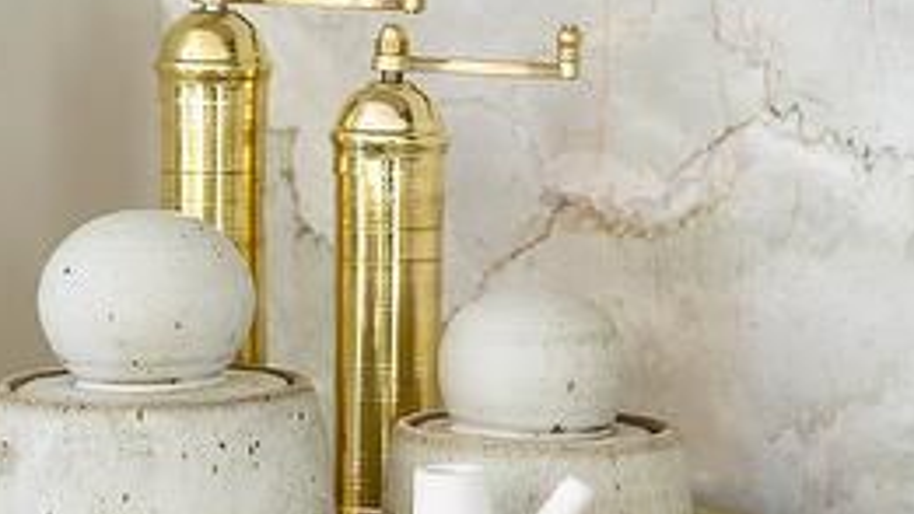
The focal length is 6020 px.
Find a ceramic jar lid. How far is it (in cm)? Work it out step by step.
Pixel: (145, 298)
Edge pixels: (36, 305), (253, 295)
Size in the image = sqrt((253 - 36)^2 + (305 - 295)^2) = 217 px
Physical size: about 8.5 cm
Distance = focal length * physical size / size in the image = 6020 * 8.5 / 217 = 235.8 cm
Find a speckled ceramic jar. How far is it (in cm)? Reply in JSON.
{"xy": [155, 508], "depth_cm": 231.1}
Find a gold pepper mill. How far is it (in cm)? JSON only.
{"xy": [397, 260], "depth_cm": 248.6}
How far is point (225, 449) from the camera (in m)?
2.320
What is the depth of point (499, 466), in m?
2.368
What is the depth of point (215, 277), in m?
2.368
